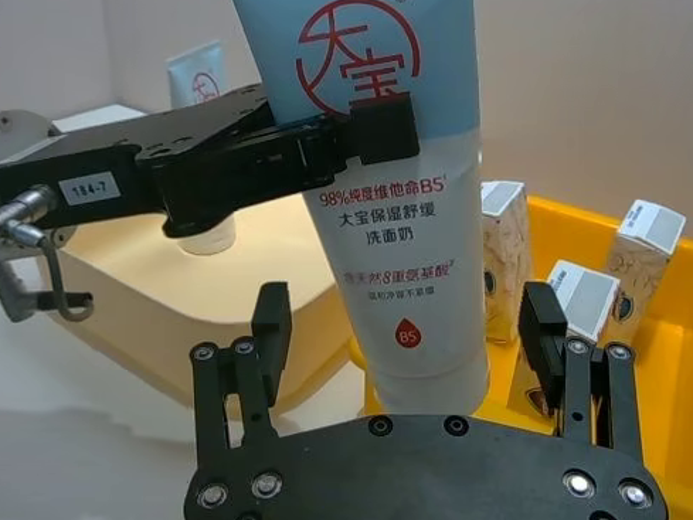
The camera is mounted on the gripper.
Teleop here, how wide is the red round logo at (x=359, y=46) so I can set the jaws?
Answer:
around 3.6 centimetres
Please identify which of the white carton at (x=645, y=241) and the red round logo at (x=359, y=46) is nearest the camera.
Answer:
the red round logo
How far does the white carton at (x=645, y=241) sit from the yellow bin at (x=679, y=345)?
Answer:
around 11.3 centimetres
